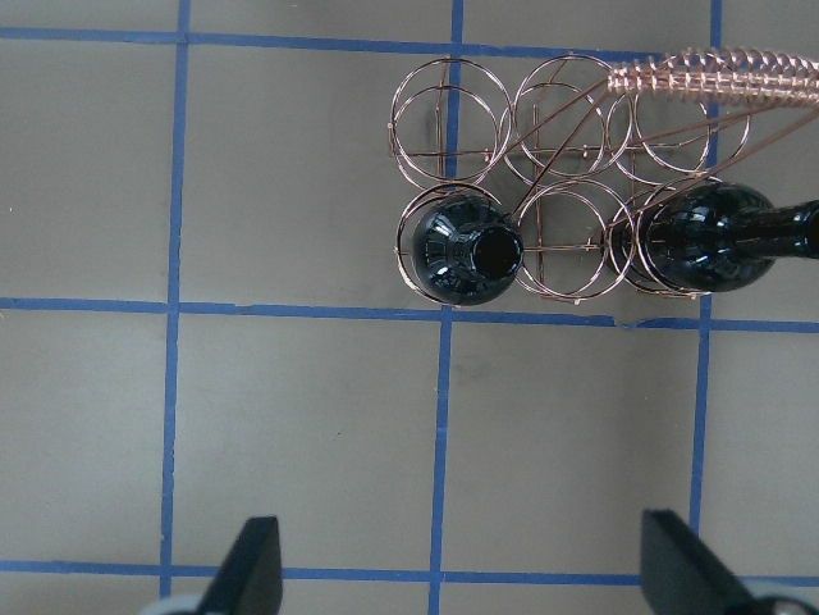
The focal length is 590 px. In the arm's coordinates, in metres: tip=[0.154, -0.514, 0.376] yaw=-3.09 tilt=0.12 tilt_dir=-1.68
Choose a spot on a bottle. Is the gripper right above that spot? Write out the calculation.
Bottle: at (467, 246)
Where the gripper would land: (419, 382)
Error right in the picture ≈ 0.018 m
Error up in the picture ≈ 0.092 m
Picture right, in the arm's axes = (cos(yaw), sin(yaw)) = (cos(-3.09), sin(-3.09)) = (-0.999, -0.052)
Picture up, in the arm's axes = (-sin(yaw), cos(yaw)) = (0.052, -0.999)
Move = error right × picture right + error up × picture up = 0.018 × (-0.999, -0.052) + 0.092 × (0.052, -0.999) = (-0.013, -0.093) m
Target = tip + move = (0.154, -0.514) + (-0.013, -0.093) = (0.141, -0.607) m
Length of the move = √((-0.013)² + (-0.093)²) = 0.094 m
Lined up (within 0.02 m)? 0.094 ≥ 0.02, so no
